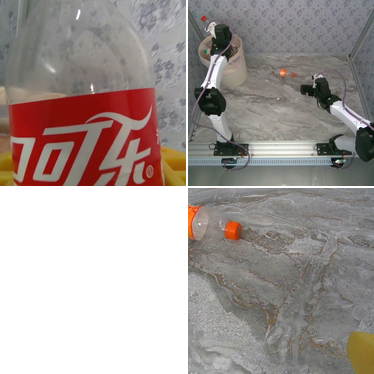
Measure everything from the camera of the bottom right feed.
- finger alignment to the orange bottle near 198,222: 9.3cm left, then 2.4cm up.
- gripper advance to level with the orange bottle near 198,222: 22.6cm.
